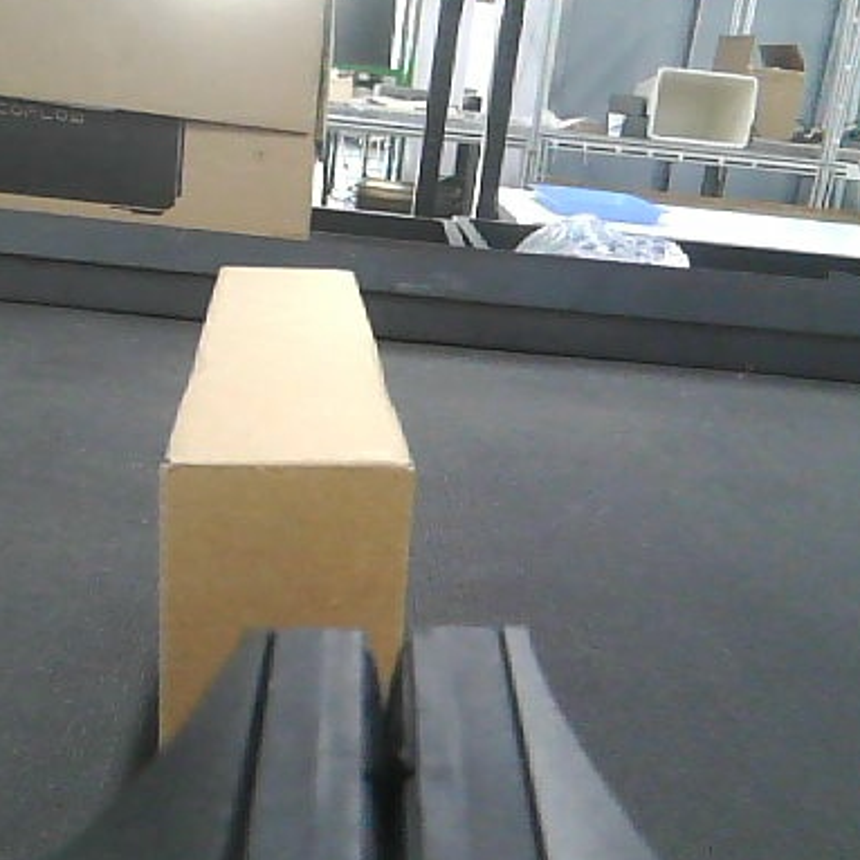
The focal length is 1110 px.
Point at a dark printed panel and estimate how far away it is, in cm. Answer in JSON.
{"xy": [28, 147], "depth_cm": 93.2}
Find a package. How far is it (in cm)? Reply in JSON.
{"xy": [284, 481], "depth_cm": 22.8}
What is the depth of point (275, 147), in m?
0.944
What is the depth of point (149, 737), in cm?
38.2
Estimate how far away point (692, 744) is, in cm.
42.6
